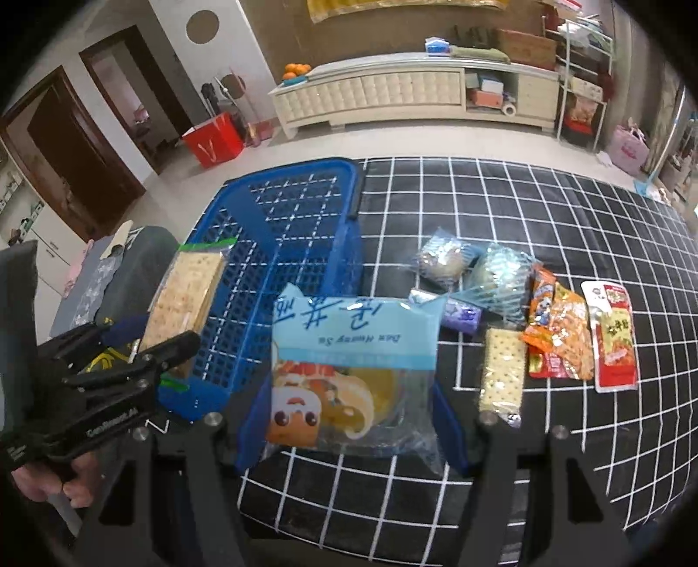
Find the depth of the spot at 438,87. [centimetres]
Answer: Approximately 107.0 centimetres.
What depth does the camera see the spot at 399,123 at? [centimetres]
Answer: Approximately 134.5 centimetres.
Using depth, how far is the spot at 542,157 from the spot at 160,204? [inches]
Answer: Approximately 105.3 inches.
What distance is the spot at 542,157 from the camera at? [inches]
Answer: Approximately 38.1 inches.
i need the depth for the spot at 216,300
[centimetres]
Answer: Approximately 28.1 centimetres.
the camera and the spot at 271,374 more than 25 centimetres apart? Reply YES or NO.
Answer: NO.
